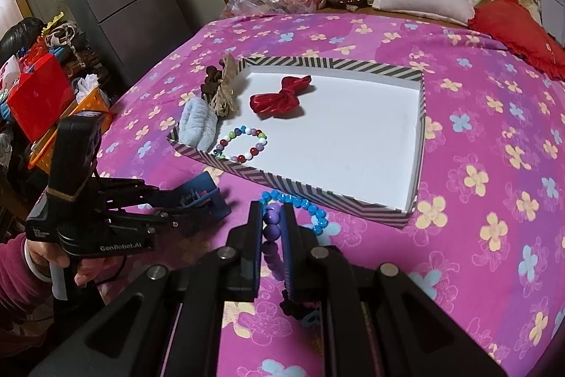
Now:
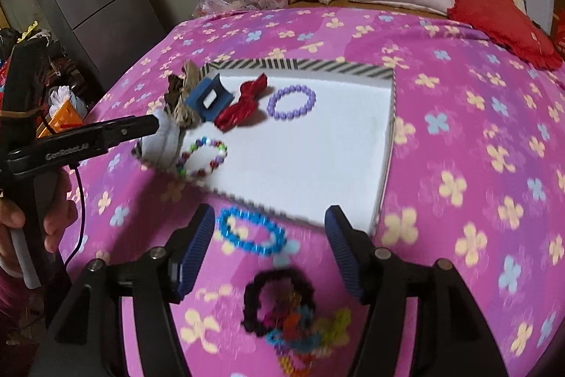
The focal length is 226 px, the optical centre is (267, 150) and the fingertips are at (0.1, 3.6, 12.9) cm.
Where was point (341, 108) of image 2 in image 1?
[375, 105]
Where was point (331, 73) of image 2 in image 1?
[365, 73]
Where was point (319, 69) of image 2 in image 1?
[354, 69]
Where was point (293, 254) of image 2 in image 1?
[334, 235]
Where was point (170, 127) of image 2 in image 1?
[209, 115]
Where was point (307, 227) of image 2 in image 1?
[348, 210]
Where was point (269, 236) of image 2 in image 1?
[310, 218]
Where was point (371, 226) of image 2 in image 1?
[407, 211]
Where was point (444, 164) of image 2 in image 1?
[468, 158]
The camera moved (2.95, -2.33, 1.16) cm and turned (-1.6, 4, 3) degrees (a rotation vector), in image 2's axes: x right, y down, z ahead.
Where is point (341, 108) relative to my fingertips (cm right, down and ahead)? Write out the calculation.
Match in image 1: (375, 105)
Lens distortion: too large to triangulate
Depth by eye ≈ 28.2 cm
Right of the camera ≈ 9.8 cm
Down from the camera ≈ -5.5 cm
Offset = (right, down, depth) - fingertips = (9.8, -5.5, 28.2) - (0.1, 3.6, 12.9) = (9.7, -9.1, 15.3) cm
Is that point where the fingertips would close? no
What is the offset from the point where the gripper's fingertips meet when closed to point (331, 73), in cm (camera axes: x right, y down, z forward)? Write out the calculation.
Match in image 1: (365, 73)
Lens distortion: too large to triangulate
Depth by eye ≈ 31.1 cm
Right of the camera ≈ 9.5 cm
Down from the camera ≈ -11.3 cm
Offset = (right, down, depth) - fingertips = (9.5, -11.3, 31.1) - (0.1, 3.6, 12.9) = (9.4, -14.9, 18.2) cm
Is that point where the fingertips would close? no
